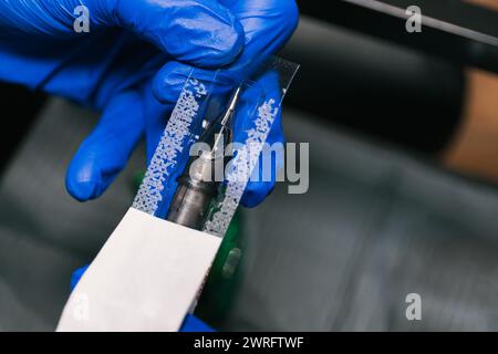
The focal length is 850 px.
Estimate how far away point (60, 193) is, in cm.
43.6
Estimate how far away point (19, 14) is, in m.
0.361
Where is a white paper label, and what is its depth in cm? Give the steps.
Position in the image: (142, 278)
Edge pixels: (58, 330), (210, 235)
Span in the image = √((210 − 58)² + (330 − 235)²) = 179 px
Physical span ≈ 6.2 cm
Distance = focal length × physical span / span in the image = 850 × 6.2 / 179 = 29.4 cm
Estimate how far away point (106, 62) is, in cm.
39.3
